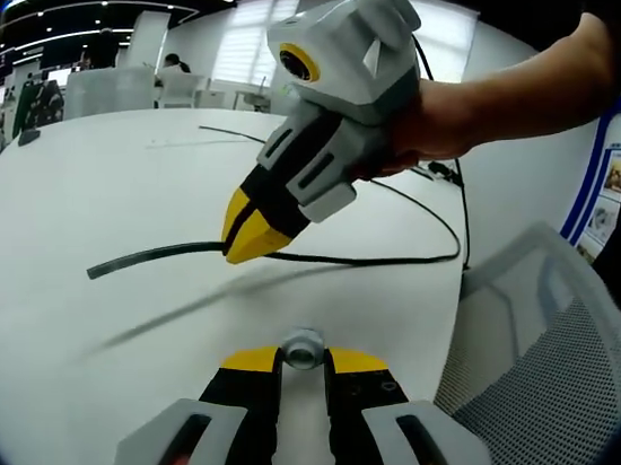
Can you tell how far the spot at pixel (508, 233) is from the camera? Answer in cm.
184.8 cm.
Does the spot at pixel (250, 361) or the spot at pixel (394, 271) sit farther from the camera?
The spot at pixel (394, 271).
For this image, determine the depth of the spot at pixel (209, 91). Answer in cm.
290.2 cm.
